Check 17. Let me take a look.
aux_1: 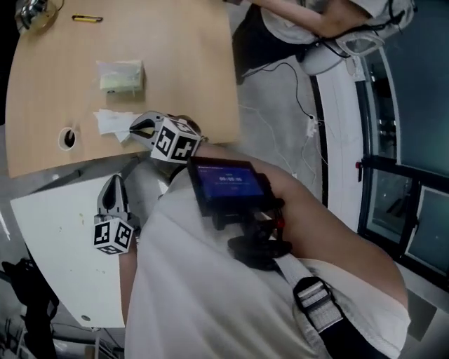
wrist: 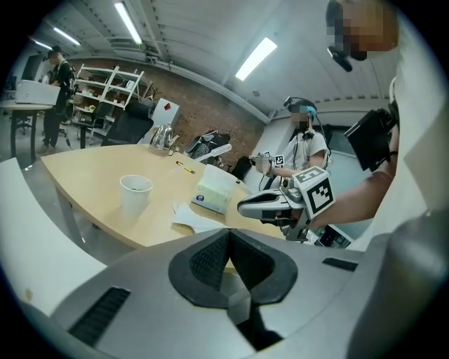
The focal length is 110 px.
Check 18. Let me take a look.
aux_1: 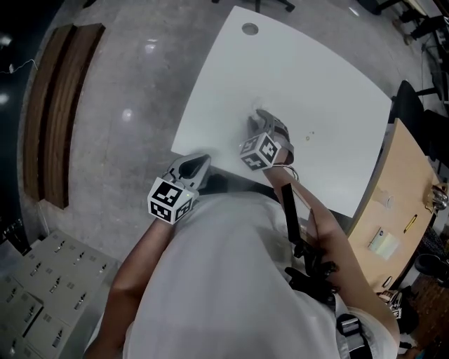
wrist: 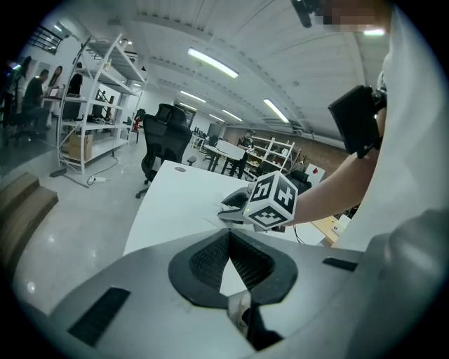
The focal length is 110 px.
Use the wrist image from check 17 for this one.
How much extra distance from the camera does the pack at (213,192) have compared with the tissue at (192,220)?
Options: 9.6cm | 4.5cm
9.6cm

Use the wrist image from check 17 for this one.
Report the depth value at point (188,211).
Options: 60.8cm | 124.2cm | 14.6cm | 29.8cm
29.8cm

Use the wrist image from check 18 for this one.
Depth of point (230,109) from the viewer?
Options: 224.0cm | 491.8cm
491.8cm

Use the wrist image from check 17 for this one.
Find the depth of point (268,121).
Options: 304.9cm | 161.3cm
304.9cm

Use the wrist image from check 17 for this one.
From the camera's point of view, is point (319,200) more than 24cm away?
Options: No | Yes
No

